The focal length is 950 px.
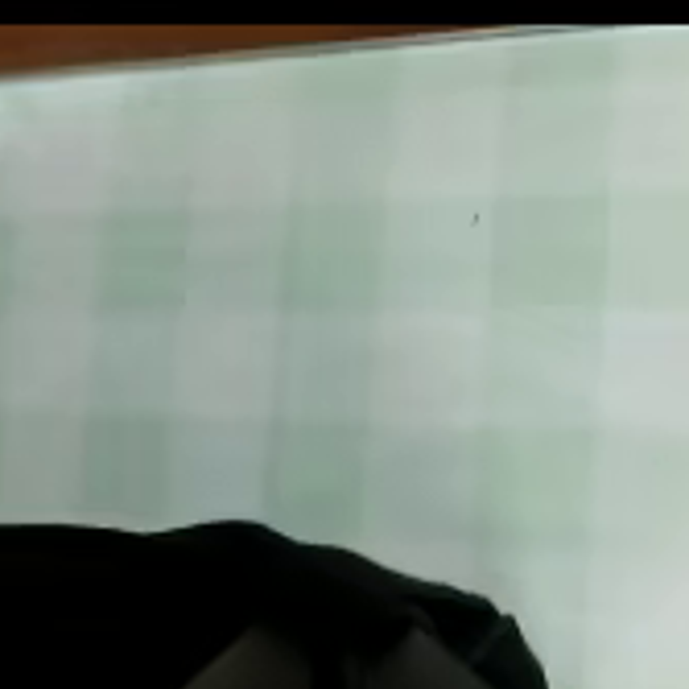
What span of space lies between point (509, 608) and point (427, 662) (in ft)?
0.624

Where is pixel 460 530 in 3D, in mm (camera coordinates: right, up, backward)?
(41, -66, -333)

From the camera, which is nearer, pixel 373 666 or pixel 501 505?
pixel 373 666

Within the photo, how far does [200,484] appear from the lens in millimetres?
360

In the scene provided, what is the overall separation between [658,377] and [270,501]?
14.6 centimetres

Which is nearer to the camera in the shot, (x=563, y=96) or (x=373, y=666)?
(x=373, y=666)

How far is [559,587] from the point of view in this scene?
323 millimetres

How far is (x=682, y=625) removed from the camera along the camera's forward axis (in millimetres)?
311

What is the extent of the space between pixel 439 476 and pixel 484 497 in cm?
1.8

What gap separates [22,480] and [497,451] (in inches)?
7.56

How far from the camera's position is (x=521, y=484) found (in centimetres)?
33.2

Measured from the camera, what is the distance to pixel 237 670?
0.466ft

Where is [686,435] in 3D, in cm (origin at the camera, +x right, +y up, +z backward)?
(11.6, -3.1, -32.3)

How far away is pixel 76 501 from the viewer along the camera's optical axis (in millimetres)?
374

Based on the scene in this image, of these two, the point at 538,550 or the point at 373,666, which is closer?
the point at 373,666

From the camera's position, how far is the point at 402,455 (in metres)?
0.344

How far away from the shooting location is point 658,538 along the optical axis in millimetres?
319

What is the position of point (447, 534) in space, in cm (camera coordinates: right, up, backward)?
(3.7, -6.8, -33.4)

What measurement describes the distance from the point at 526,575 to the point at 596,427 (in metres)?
0.057

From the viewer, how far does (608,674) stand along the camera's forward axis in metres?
0.313

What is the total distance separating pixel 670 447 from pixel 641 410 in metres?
0.016
